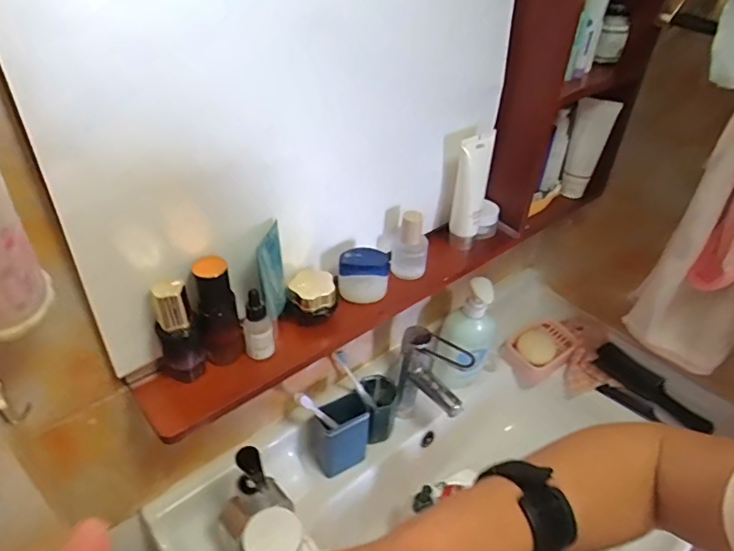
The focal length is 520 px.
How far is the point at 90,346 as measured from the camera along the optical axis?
48.6 centimetres

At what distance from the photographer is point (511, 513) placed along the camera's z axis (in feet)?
0.991

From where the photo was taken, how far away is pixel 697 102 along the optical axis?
24.55 inches

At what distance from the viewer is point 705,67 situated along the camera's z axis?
59.3cm

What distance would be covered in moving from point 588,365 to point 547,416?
0.392 feet

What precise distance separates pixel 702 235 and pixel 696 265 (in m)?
0.038

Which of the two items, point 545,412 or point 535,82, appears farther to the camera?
point 545,412

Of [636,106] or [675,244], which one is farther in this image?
[636,106]

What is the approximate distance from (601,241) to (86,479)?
855 mm

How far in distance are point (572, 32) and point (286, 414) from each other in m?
0.639

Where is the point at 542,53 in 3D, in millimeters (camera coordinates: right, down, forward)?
(227, -287, 668)

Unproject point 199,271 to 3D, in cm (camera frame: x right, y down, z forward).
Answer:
(-15.6, -0.4, 48.0)

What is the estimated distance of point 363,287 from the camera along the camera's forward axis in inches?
23.47

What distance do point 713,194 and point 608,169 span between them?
249 mm

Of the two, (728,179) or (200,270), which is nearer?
(200,270)

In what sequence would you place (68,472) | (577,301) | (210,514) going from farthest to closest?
(577,301) → (210,514) → (68,472)

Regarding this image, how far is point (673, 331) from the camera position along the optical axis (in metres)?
0.721

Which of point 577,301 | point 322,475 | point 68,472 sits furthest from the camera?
point 577,301

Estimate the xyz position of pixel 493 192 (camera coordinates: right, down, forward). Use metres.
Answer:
(0.184, -0.120, 0.750)

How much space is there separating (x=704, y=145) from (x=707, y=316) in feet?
0.728

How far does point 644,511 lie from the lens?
35.3 centimetres

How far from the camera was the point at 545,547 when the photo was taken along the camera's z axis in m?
0.304

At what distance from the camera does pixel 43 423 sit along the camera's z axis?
0.491 metres
